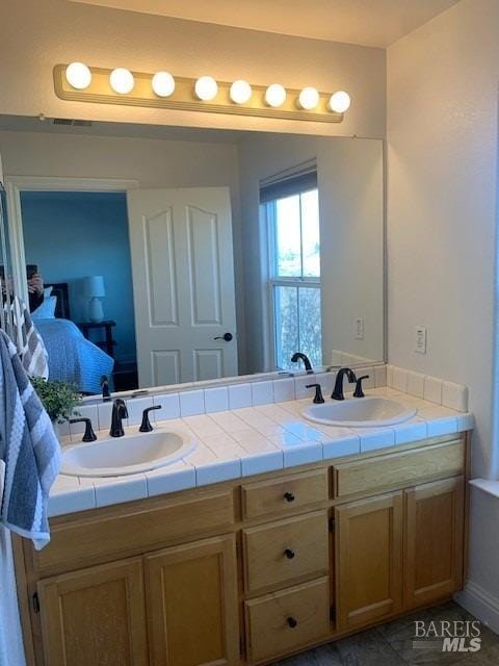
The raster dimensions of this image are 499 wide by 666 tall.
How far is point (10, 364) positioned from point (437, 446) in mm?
1568

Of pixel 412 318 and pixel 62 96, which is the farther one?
pixel 412 318

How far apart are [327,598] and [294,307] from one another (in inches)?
48.2

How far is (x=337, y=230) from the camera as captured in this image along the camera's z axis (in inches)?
95.7

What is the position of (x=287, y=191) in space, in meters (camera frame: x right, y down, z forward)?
(0.17, -0.65, 2.37)

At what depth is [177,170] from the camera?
7.03ft

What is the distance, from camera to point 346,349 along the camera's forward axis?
8.17ft

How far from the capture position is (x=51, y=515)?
1.46m

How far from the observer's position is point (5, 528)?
1.32 metres

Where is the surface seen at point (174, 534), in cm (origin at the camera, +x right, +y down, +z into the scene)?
(-24, 64, 163)

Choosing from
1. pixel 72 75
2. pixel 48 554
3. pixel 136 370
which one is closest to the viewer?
pixel 48 554

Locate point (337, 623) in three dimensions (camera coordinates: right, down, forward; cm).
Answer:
(33, 109, 193)

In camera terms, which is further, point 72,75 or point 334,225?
point 334,225

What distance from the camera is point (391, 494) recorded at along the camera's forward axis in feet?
6.46

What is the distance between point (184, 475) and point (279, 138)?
1452 mm

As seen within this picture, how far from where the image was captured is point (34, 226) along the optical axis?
1.91 meters

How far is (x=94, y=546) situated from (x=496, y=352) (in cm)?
156

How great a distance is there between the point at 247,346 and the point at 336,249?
0.63 meters

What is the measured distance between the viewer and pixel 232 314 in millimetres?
2303

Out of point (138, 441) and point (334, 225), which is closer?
point (138, 441)

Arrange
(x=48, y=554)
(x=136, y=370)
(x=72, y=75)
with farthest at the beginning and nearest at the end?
(x=136, y=370) > (x=72, y=75) > (x=48, y=554)

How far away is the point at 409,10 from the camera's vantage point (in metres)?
2.00

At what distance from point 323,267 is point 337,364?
464mm
